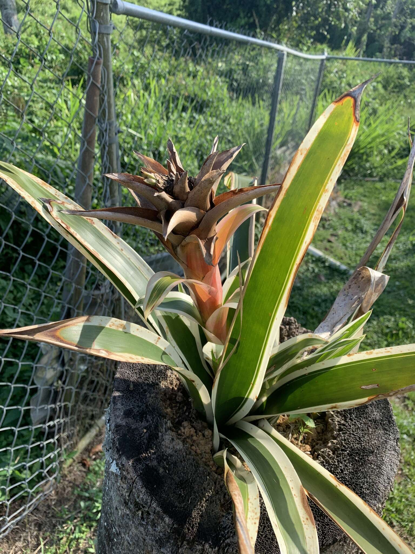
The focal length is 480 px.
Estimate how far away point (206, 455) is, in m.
0.616
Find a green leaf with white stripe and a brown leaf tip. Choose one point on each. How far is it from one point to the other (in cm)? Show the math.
Green leaf with white stripe: at (284, 255), depth ≈ 51.1 cm
Brown leaf tip: at (358, 95), depth ≈ 50.2 cm
Gap in the image plane ≈ 18.5 cm
Depth gap = 51.1 - 50.2 = 0.9 cm
Distance = √(gap in the image plane² + depth gap²) = √(18.5² + 0.9²) = 18.5 cm
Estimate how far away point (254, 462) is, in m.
0.553
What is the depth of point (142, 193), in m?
0.486
